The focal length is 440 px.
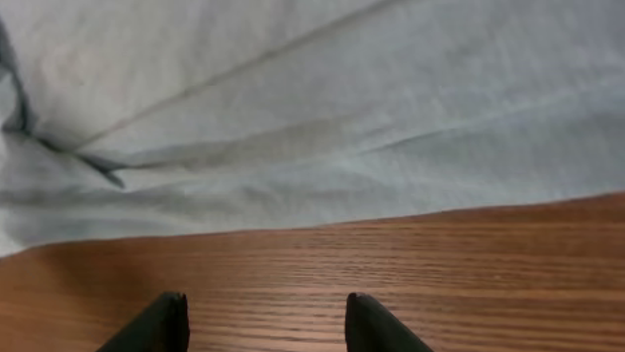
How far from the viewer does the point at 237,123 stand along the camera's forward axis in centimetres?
21.2

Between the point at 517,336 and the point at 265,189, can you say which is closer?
the point at 517,336

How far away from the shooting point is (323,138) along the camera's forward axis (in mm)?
192

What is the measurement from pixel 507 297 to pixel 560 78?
0.279ft

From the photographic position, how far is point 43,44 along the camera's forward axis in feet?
0.89

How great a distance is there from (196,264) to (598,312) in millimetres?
194

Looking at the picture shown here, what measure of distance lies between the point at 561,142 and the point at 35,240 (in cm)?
36.2

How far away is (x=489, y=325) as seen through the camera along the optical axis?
18.5cm

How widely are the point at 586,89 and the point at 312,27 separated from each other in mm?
100

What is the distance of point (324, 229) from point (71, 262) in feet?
0.77

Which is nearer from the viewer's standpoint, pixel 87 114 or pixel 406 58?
pixel 406 58

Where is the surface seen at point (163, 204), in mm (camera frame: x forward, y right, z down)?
(253, -89, 17)

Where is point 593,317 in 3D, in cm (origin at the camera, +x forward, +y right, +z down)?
(16.7, 9.9, 5.0)

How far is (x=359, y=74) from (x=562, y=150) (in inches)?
2.99

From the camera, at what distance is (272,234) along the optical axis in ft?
0.74

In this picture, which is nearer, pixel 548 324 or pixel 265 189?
pixel 548 324

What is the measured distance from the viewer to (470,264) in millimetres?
181

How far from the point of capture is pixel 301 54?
18.7 centimetres

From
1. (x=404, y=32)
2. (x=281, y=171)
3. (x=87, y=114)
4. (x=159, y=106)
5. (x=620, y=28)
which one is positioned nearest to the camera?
(x=620, y=28)

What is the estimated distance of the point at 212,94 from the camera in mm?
215

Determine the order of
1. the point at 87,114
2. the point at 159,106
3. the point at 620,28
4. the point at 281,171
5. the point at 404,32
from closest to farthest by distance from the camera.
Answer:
the point at 620,28 < the point at 404,32 < the point at 281,171 < the point at 159,106 < the point at 87,114

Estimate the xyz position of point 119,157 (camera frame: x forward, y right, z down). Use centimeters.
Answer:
(26.4, -12.2, -1.2)

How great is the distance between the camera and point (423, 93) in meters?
0.17
